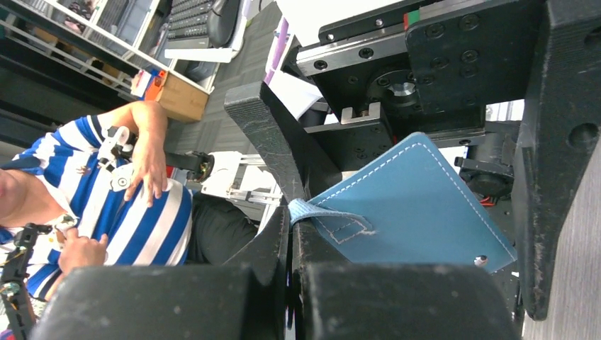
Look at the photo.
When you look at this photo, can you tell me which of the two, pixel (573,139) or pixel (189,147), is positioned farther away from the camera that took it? Pixel (189,147).
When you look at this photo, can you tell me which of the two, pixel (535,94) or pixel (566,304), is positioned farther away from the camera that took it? Pixel (566,304).
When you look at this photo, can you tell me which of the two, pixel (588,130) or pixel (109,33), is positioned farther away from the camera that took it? Pixel (109,33).
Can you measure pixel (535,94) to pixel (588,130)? 1.9 cm.
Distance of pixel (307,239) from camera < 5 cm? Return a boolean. False
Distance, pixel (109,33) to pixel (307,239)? 360.9 cm.
